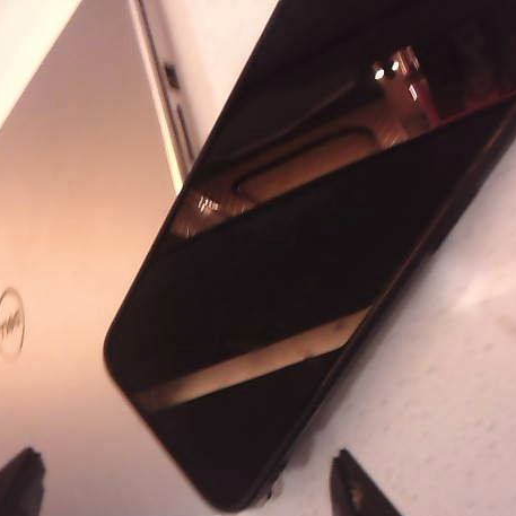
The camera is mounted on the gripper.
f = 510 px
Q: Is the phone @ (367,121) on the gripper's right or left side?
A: right
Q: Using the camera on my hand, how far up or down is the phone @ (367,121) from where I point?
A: 0.042 m up
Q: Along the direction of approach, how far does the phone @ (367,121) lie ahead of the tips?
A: roughly 0.081 m
